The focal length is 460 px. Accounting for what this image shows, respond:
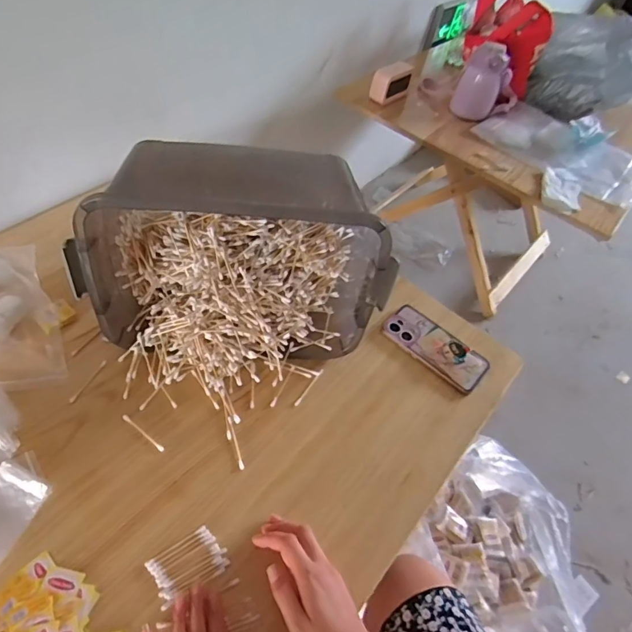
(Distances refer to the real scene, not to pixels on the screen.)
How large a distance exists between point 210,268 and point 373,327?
28.8 cm

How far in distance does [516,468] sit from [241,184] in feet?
3.178

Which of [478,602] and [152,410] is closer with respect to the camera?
[152,410]

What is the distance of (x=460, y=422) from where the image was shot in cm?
67.1

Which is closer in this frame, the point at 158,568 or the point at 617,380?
the point at 158,568

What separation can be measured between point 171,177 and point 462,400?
0.518 meters

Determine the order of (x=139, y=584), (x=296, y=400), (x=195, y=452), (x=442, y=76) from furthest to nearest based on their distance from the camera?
(x=442, y=76), (x=296, y=400), (x=195, y=452), (x=139, y=584)

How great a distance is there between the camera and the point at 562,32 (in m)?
1.336

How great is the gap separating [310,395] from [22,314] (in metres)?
0.431

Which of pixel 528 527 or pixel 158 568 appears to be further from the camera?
pixel 528 527

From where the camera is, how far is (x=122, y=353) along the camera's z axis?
2.087 feet

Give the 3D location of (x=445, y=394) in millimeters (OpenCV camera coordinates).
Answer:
(190, 116, 694)

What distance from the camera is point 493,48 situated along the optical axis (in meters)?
1.165

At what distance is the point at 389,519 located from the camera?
56.4 cm

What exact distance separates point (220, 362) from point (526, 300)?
55.66 inches

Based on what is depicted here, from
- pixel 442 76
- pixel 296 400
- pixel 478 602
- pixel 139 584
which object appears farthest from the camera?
pixel 442 76

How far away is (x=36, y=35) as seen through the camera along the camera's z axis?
742 mm

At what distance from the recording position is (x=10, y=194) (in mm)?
745

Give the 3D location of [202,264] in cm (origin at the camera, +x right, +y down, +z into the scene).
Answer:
(-15.2, -6.9, 60.0)

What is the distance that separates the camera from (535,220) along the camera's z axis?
1.839 metres

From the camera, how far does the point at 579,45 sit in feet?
4.279

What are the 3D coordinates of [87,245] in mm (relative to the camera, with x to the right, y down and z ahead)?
(-263, -81, 506)

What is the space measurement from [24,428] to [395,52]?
1412 millimetres
